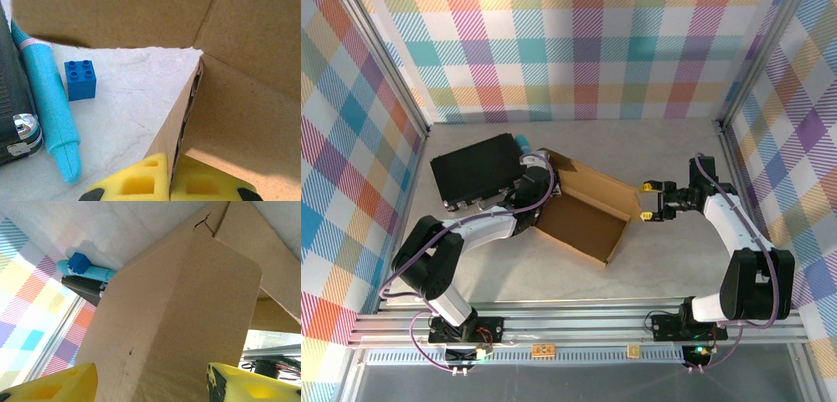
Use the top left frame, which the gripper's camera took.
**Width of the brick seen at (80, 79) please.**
~3.1 centimetres

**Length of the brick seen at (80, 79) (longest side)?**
~4.8 centimetres

